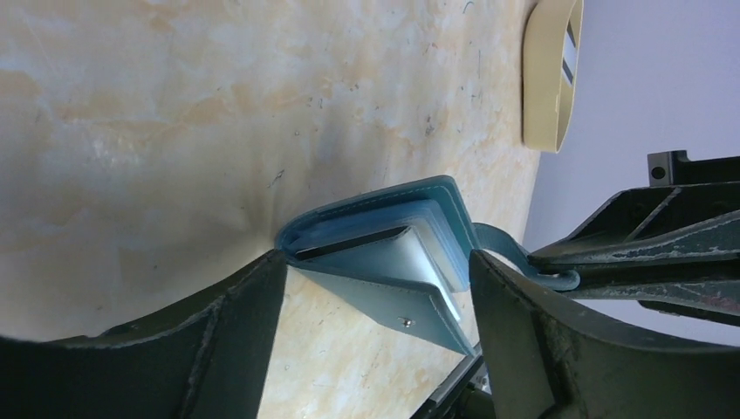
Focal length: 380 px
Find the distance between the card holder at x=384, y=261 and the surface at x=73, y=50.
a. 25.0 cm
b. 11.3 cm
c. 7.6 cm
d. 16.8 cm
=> b
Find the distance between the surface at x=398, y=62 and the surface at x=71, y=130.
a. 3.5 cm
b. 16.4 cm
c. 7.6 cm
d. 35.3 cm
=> b
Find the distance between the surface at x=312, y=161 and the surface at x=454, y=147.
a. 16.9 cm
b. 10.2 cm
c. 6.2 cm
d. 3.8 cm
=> a
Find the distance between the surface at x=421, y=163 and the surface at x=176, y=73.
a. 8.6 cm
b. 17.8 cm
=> b
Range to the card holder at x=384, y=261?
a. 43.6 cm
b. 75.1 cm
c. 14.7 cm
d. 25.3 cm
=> c
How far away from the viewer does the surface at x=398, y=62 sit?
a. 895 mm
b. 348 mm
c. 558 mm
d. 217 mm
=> d
